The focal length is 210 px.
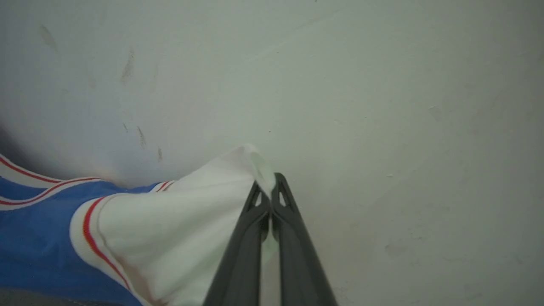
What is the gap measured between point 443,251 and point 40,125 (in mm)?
411

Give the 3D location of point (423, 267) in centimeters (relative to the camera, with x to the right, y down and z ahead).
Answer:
(16.6, 12.6, 22.2)

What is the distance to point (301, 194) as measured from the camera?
190 mm

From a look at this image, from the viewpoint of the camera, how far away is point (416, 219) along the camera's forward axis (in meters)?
0.191

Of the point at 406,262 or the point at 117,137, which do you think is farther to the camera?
the point at 406,262

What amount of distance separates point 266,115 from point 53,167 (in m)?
0.236

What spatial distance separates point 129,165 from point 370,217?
0.762ft

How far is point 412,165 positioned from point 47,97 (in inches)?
12.04

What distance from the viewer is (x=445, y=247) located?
8.11 inches

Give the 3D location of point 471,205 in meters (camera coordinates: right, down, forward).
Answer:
(0.173, 0.047, 0.174)

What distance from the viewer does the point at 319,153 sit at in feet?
0.540

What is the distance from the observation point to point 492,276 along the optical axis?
0.742ft

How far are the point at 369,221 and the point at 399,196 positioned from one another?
1.52 inches

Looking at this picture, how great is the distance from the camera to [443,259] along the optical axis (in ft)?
0.704

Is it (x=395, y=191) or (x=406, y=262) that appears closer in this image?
(x=395, y=191)

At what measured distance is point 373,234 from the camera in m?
0.207

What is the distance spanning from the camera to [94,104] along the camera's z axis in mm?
170

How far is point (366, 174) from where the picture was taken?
0.170 meters

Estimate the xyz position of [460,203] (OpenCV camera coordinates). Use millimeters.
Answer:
(162, 45, 174)

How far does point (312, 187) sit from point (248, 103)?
0.090m
